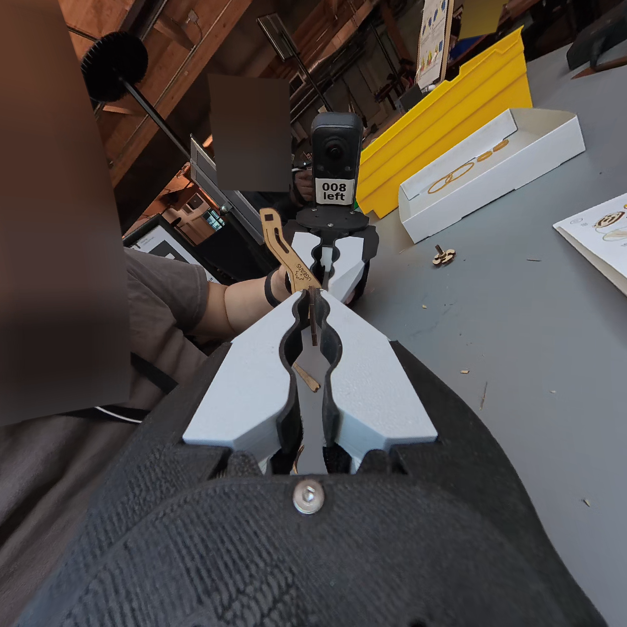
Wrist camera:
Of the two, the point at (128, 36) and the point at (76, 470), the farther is the point at (128, 36).
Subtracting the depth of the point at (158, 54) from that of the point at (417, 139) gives -337.6 centimetres.
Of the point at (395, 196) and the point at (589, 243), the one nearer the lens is the point at (589, 243).
